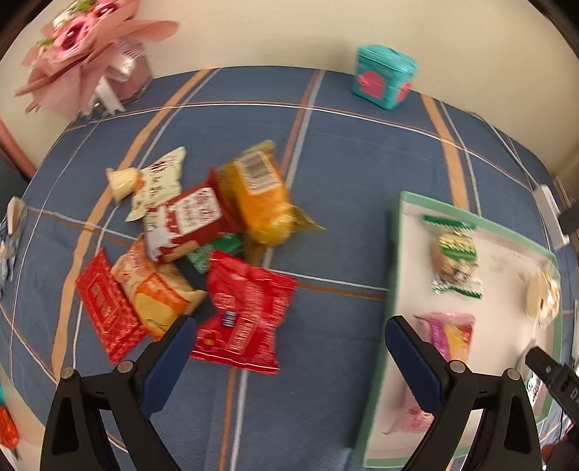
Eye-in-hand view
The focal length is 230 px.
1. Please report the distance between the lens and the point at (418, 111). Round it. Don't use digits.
Twelve inches.
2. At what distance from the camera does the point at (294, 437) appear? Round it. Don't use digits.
Five inches.
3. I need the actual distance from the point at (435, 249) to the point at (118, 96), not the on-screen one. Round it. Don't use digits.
Twenty-two inches.
